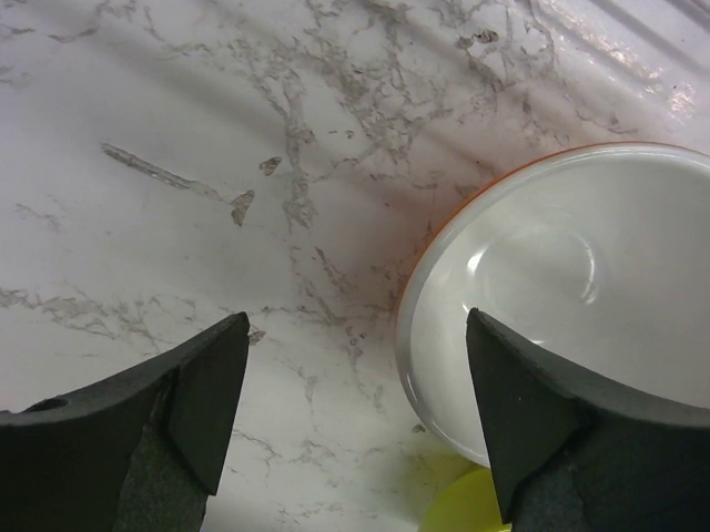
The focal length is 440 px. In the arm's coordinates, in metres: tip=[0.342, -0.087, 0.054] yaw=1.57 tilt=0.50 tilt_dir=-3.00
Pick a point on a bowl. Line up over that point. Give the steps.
Bowl: at (582, 249)
Where the gripper would land: (364, 276)
Offset right in the picture ≈ 0.090 m
Offset up in the picture ≈ 0.013 m
Picture right, in the arm's axes = (cos(yaw), sin(yaw)) = (cos(1.57), sin(1.57)) = (0.001, 1.000)
Picture up, in the arm's axes = (-sin(yaw), cos(yaw)) = (-1.000, 0.001)
Move = offset right × picture right + offset up × picture up = 0.090 × (0.001, 1.000) + 0.013 × (-1.000, 0.001) = (-0.013, 0.090) m
New position = tip + move = (0.342, -0.087) + (-0.013, 0.090) = (0.329, 0.003) m
Length of the move = √((-0.013)² + 0.090²) = 0.091 m
Lined up to begin with (within 0.02 m)? 0.091 ≥ 0.02, so no
